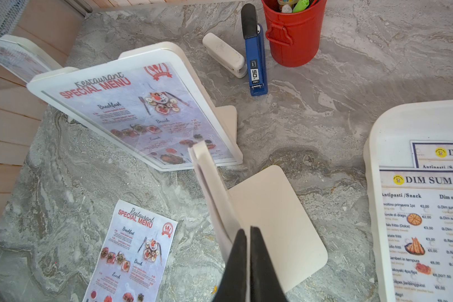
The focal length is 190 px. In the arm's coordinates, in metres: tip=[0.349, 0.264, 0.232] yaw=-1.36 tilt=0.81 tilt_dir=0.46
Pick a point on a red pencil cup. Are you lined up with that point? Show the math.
Red pencil cup: pixel (293, 31)
Going straight down, the gripper lands at: (285, 211)
Offset right in the picture ~ 0.030 m
Offset up in the picture ~ 0.238 m
Picture right, in the arm's axes = (cos(yaw), sin(yaw)) = (cos(-1.36), sin(-1.36)) = (0.209, -0.978)
Picture up, in the arm's axes = (-sin(yaw), cos(yaw)) = (0.978, 0.209)
Move = offset right * picture right + offset up * picture up = 0.030 * (0.209, -0.978) + 0.238 * (0.978, 0.209) = (0.239, 0.020) m
Target = tip + move = (0.349, 0.264) + (0.239, 0.020) = (0.588, 0.284) m
Distance to move = sqrt(0.239**2 + 0.020**2) = 0.240 m
Lined up (within 0.02 m)? 0.240 >= 0.02, so no
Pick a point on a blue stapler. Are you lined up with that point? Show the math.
Blue stapler: pixel (252, 29)
Going straight down, the gripper lands at: (285, 211)
Offset right in the picture ~ -0.039 m
Offset up in the picture ~ 0.289 m
Picture right, in the arm's axes = (cos(yaw), sin(yaw)) = (cos(-1.36), sin(-1.36)) = (0.209, -0.978)
Picture up, in the arm's axes = (-sin(yaw), cos(yaw)) = (0.978, 0.209)
Move = offset right * picture right + offset up * picture up = -0.039 * (0.209, -0.978) + 0.289 * (0.978, 0.209) = (0.274, 0.099) m
Target = tip + move = (0.349, 0.264) + (0.274, 0.099) = (0.623, 0.363) m
Distance to move = sqrt(0.274**2 + 0.099**2) = 0.291 m
Lined up (within 0.02 m)? 0.291 >= 0.02, so no
